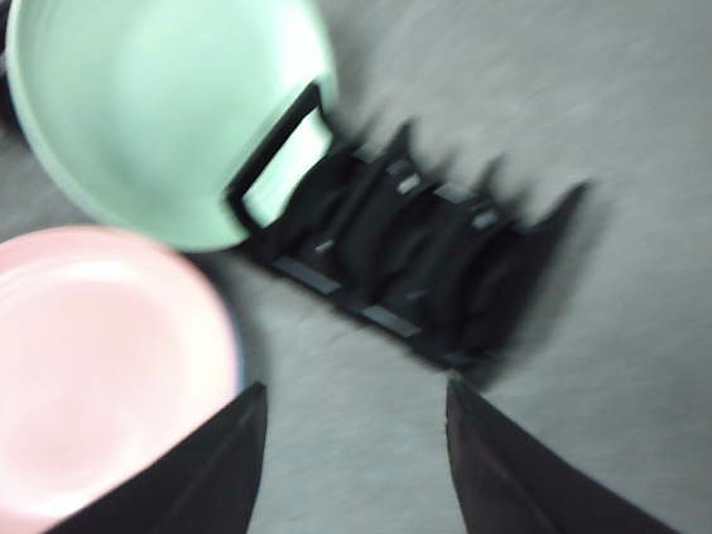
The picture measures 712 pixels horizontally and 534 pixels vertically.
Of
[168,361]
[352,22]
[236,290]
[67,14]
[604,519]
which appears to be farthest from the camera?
[352,22]

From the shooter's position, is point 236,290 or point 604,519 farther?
point 236,290

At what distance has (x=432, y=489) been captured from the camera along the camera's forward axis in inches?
12.74

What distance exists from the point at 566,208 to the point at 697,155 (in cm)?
16.9

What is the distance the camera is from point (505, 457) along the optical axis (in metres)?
0.09

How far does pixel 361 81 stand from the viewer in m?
0.45

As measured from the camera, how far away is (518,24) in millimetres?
468

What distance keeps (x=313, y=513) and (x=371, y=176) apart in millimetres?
192

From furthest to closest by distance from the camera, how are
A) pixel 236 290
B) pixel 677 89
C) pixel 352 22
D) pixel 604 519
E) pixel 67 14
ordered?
pixel 352 22, pixel 677 89, pixel 236 290, pixel 67 14, pixel 604 519

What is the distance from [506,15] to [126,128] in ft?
1.05

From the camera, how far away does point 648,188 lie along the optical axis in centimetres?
39.9

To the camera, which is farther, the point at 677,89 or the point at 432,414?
the point at 677,89

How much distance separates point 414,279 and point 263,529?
0.17 meters

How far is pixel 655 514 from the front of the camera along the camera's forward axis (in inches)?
12.38

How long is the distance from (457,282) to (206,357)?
0.16 metres

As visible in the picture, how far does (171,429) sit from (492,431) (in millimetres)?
283

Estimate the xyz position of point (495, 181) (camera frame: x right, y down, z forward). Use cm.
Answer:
(9.9, -6.1, 40.6)

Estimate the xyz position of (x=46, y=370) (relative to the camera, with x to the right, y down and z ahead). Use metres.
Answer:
(-0.191, 0.064, 0.353)

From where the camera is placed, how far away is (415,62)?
455 millimetres

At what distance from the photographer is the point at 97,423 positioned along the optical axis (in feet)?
1.12

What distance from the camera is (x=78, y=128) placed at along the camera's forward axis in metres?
0.31

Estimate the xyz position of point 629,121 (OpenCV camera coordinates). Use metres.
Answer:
(0.202, -0.107, 0.423)

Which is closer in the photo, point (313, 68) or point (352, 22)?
point (313, 68)
